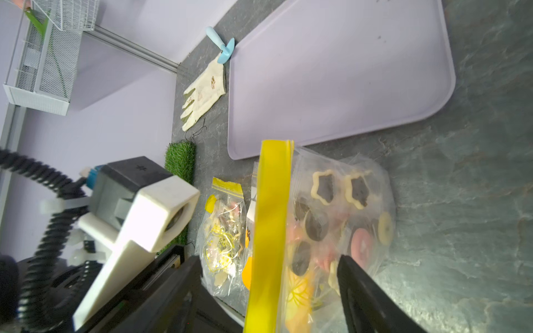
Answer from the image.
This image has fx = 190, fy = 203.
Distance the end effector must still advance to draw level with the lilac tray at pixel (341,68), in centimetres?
Approx. 24.1 cm.
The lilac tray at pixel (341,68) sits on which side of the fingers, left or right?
The answer is right.
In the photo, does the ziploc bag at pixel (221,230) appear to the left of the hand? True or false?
true
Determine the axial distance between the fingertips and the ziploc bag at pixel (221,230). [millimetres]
The ziploc bag at pixel (221,230) is 214 mm ahead.
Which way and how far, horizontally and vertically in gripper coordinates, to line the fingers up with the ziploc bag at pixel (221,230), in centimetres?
In the gripper's frame, pointing the fingers straight at the ziploc bag at pixel (221,230) calls for a shift of 9.5 cm to the left and 19.4 cm down.
